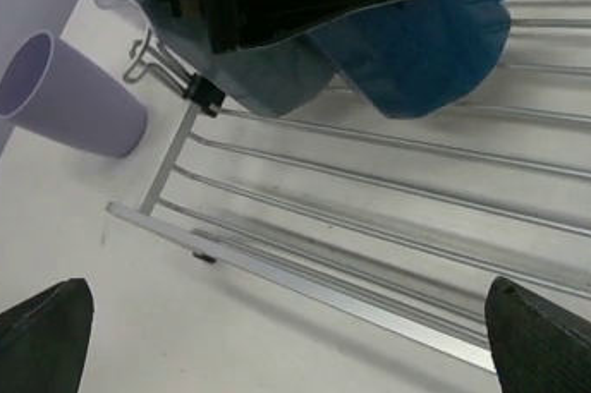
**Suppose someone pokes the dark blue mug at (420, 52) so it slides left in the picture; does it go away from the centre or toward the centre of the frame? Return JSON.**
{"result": "toward the centre"}

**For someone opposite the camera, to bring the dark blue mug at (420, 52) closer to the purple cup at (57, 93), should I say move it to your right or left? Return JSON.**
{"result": "right"}

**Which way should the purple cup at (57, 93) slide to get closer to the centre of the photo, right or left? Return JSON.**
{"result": "right"}

